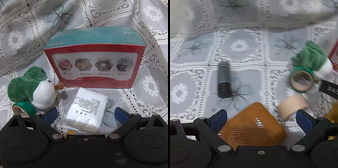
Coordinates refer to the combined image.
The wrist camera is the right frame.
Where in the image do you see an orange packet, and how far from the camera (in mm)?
[252, 128], 182 mm

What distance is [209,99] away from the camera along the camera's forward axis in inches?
9.00

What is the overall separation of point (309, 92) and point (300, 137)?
9.4 centimetres

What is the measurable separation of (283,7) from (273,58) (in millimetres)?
121

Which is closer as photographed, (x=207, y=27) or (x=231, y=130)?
(x=231, y=130)

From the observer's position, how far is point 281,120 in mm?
207

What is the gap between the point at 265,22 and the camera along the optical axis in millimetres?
277

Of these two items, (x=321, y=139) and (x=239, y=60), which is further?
(x=239, y=60)

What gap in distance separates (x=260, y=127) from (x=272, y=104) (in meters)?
0.056

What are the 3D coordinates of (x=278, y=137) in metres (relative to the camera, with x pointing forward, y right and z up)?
(0.176, 0.036, -0.081)

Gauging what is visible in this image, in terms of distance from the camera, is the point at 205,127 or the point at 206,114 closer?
the point at 205,127

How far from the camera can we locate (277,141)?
0.568ft

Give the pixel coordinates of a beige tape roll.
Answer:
(292, 107)

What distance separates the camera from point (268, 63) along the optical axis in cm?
27.2

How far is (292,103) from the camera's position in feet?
0.589

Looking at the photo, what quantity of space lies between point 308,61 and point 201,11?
0.858ft

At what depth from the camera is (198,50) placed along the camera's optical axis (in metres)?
0.291

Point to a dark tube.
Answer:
(224, 80)

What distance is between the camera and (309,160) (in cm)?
4.9

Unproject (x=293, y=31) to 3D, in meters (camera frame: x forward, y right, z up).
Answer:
(0.295, 0.103, 0.137)
